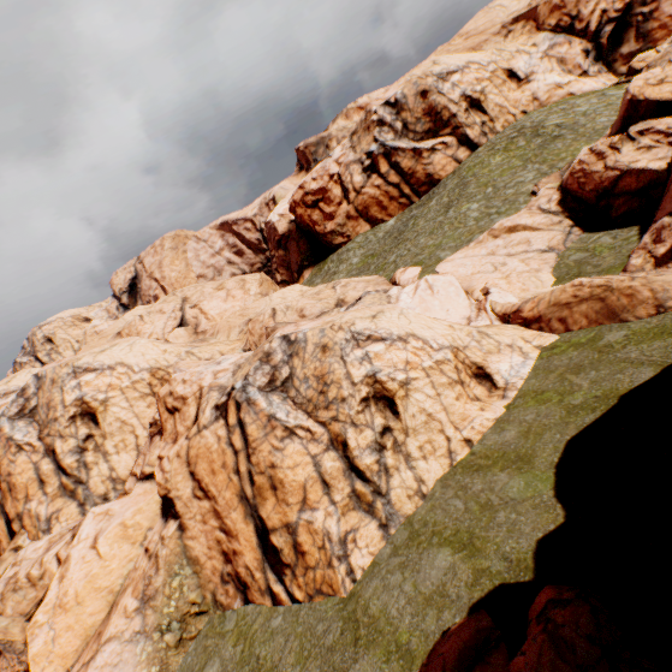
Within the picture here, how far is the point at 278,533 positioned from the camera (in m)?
13.9

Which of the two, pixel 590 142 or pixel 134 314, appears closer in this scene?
pixel 590 142

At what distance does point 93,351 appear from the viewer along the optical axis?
3301cm

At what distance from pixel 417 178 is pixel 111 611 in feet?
164

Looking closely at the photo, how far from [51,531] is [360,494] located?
26291mm

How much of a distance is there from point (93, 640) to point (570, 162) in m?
40.2

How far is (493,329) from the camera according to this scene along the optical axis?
18200 mm

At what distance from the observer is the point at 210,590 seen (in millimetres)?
15587

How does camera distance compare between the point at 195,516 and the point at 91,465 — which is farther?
the point at 91,465

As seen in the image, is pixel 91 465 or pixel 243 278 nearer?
pixel 91 465

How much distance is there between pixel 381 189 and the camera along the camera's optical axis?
50.9 m

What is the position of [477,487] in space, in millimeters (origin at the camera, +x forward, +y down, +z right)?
(12517, 4787, 4474)

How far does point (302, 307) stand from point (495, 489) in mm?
22410

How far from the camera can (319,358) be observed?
15.5m

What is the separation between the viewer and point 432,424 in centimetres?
1441

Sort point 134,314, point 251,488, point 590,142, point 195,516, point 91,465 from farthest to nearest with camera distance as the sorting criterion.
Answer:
1. point 134,314
2. point 590,142
3. point 91,465
4. point 195,516
5. point 251,488

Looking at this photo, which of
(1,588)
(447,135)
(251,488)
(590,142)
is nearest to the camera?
(251,488)

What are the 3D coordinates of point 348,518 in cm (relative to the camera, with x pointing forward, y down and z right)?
(1323, 618, 38)

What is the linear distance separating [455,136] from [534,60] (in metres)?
18.2

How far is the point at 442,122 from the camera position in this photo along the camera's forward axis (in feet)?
158

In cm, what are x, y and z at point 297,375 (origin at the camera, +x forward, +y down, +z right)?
(1591, 162, -162)

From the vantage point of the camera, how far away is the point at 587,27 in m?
51.2

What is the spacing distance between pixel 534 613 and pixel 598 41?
69128 mm
